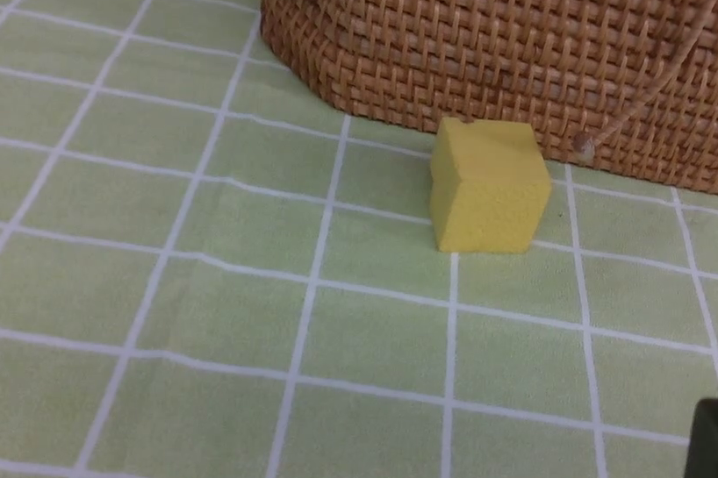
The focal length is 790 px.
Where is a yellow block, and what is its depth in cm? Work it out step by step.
Position in the image: (491, 184)
Opposite edges: (489, 252), (492, 121)
Apparent size = sqrt((492 - 489)^2 + (252 - 121)^2) = 131 px
Actual size ≈ 4.8 cm
Depth = focal length * actual size / apparent size = 790 * 4.8 / 131 = 28.9 cm
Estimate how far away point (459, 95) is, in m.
0.305
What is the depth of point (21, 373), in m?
0.217
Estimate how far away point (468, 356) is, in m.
0.261
